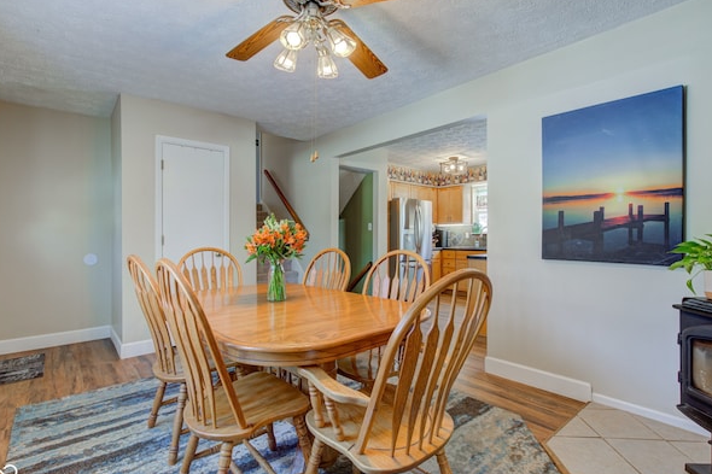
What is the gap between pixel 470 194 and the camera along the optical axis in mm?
6834

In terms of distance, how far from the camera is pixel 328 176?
177 inches

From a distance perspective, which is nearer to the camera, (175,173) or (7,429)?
(7,429)

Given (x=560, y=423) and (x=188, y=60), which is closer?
(x=560, y=423)

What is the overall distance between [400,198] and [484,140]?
168 centimetres

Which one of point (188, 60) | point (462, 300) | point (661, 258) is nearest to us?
point (661, 258)

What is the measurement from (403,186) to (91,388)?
531 centimetres

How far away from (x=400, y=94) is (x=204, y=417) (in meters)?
2.84

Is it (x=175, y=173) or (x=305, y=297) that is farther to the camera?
(x=175, y=173)

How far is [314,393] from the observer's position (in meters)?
1.13

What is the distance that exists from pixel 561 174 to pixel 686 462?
167 cm

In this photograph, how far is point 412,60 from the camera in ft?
8.24

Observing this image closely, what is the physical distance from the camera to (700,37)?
190 centimetres

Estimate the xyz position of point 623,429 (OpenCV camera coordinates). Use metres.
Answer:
(1.48, 1.07, 1.94)

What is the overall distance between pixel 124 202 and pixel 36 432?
6.27 feet

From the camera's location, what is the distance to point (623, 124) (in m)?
2.12

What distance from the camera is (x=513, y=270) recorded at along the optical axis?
266cm

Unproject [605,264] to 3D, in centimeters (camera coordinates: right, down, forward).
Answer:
(158, 18, 222)

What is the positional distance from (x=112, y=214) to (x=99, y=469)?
9.55 ft

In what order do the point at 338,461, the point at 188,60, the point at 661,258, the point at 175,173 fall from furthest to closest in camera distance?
1. the point at 175,173
2. the point at 188,60
3. the point at 661,258
4. the point at 338,461

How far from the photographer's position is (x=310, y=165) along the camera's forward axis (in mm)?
4827

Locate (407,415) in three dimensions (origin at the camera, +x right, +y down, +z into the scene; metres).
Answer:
(0.18, 0.64, 1.25)

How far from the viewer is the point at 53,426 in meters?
1.98
